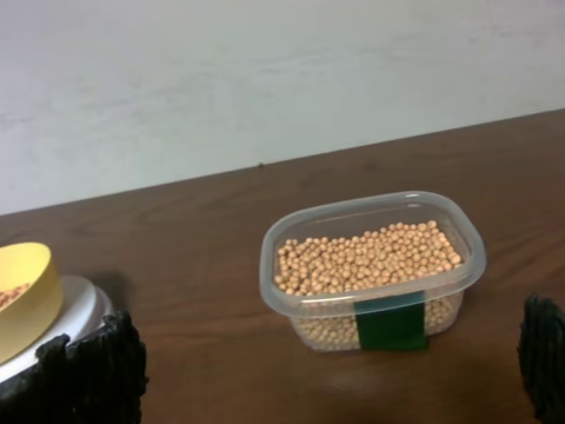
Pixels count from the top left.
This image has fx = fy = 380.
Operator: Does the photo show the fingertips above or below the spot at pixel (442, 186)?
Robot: below
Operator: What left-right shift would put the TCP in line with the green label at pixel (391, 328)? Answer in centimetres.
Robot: 4.8 centimetres right
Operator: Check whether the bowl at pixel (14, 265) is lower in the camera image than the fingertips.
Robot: no
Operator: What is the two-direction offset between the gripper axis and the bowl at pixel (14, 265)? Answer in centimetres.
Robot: 27.9 centimetres left / 11.6 centimetres down
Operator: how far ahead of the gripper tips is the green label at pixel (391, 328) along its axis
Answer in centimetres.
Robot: 13.6 centimetres
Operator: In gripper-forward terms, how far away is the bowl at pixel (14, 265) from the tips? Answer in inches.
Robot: 8.5 inches
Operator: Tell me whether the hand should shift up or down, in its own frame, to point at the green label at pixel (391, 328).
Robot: down
